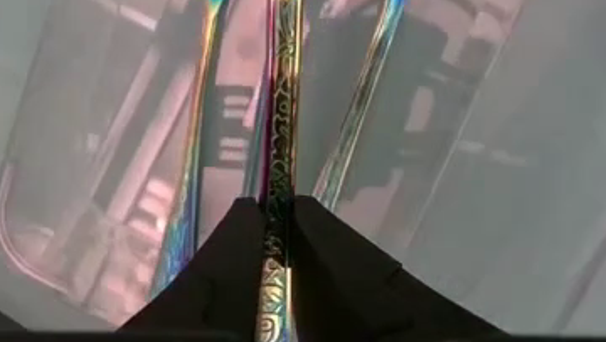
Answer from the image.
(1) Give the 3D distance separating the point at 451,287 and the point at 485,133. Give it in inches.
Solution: Somewhere around 2.1 inches.
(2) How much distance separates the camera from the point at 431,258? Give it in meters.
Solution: Maybe 0.196 meters.
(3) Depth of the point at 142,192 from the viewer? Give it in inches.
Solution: Estimated at 7.7 inches.
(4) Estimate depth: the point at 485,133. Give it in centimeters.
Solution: I'd estimate 18.6 centimeters.
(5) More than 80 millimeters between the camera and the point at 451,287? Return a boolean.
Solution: true
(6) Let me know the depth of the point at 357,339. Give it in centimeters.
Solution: 6.6 centimeters or so.
